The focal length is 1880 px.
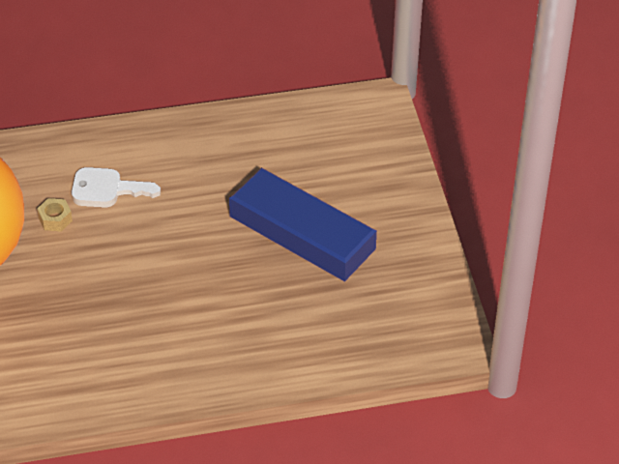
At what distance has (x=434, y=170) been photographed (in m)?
0.84

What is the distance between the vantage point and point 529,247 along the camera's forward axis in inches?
27.56

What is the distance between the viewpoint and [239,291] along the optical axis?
79.2cm

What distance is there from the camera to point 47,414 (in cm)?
74.9

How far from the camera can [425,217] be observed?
2.693 feet

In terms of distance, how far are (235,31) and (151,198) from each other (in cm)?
12.5

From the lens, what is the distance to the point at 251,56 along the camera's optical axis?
90.3 cm

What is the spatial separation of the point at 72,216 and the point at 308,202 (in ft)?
0.34

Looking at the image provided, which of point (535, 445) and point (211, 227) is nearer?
point (535, 445)

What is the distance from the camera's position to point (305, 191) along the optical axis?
0.81 meters

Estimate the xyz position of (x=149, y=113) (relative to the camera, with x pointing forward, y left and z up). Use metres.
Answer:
(0.862, 0.073, 0.054)

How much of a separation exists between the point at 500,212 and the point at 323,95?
0.10 m

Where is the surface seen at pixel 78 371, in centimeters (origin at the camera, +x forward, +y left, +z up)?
(76.3, 9.3, -5.7)

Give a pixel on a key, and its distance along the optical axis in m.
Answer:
[106, 188], 0.825 m

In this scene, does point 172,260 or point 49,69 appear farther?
point 49,69

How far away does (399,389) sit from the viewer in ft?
2.50

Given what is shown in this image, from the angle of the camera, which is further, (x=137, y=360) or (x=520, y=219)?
(x=137, y=360)

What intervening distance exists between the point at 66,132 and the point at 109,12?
3.74 inches
